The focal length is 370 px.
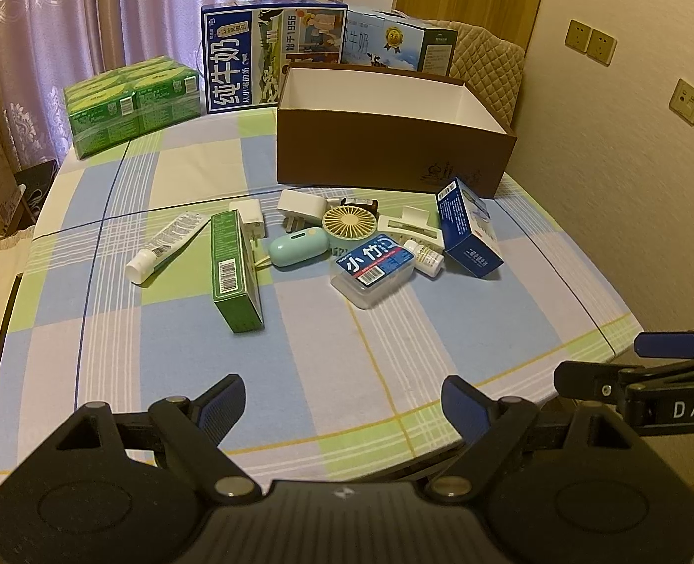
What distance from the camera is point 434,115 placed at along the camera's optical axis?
68.6 cm

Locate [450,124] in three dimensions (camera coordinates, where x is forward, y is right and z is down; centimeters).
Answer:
(45.6, 14.0, -21.4)

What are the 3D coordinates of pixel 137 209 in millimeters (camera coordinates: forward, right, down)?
(459, -296, -105)

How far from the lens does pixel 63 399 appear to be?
0.266 metres

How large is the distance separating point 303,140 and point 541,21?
99.0 centimetres

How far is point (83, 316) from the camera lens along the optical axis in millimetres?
332

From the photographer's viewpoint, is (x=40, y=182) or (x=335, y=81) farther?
(x=40, y=182)

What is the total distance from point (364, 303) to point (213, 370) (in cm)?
16.2

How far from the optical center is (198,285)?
381mm

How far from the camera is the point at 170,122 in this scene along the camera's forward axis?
2.034 ft

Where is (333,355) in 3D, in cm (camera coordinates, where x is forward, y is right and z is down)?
(34.2, -1.2, 6.8)

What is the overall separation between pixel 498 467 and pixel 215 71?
2.470 ft

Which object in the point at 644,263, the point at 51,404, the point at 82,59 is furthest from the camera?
the point at 82,59

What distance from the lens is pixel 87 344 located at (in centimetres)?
31.0

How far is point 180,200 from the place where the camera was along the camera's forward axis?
0.477m

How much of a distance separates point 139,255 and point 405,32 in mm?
637

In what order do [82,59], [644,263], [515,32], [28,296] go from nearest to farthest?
[28,296] < [644,263] < [515,32] < [82,59]

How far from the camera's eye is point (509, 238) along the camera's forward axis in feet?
1.619

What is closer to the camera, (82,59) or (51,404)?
(51,404)

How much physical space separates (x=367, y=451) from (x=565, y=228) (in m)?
1.042

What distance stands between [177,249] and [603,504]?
1.487 ft

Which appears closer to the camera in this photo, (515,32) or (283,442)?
(283,442)

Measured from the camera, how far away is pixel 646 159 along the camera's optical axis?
68.5cm
